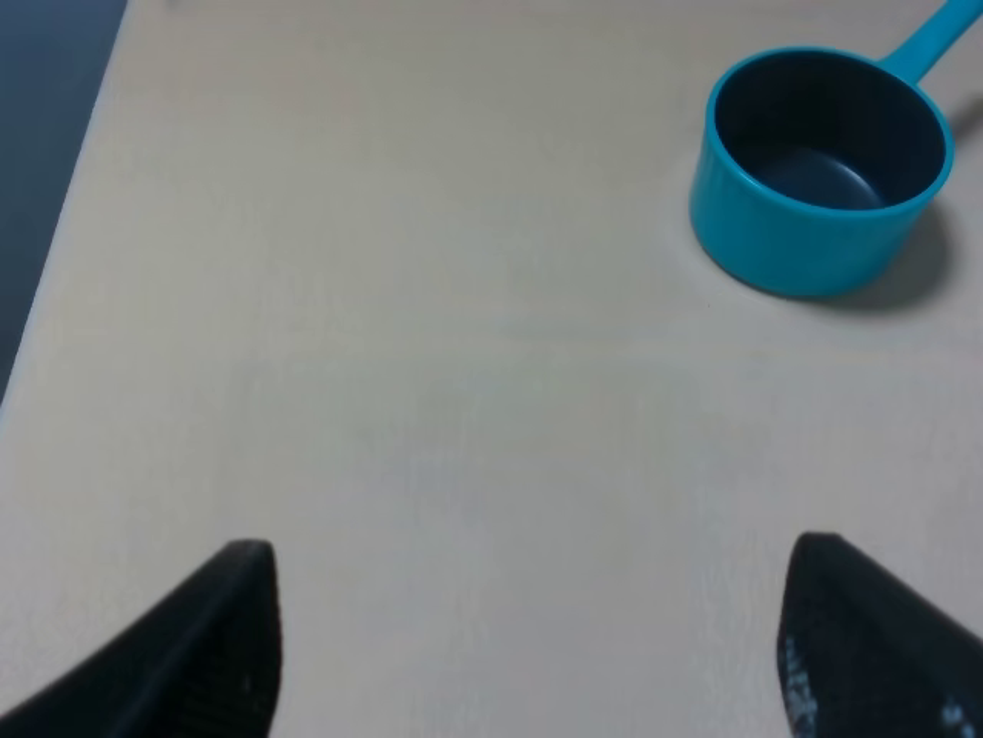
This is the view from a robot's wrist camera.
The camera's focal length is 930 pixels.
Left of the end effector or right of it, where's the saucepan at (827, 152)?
right
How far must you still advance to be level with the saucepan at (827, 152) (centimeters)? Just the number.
39.9
